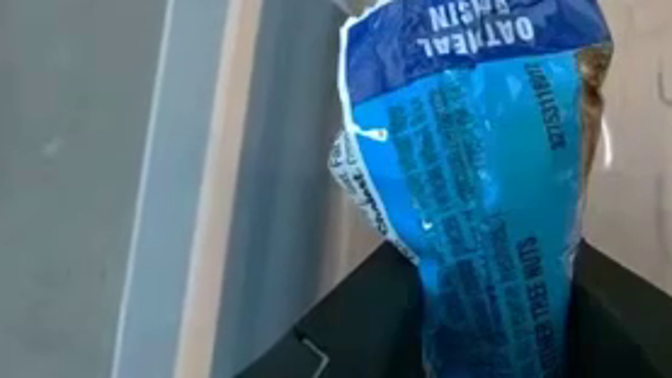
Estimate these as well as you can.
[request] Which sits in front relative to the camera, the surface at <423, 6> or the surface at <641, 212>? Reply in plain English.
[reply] The surface at <423, 6>, I think.
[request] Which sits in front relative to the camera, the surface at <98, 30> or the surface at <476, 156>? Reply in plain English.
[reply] The surface at <476, 156>, I think.
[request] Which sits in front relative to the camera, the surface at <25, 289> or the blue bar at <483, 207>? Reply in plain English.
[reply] The blue bar at <483, 207>, I think.
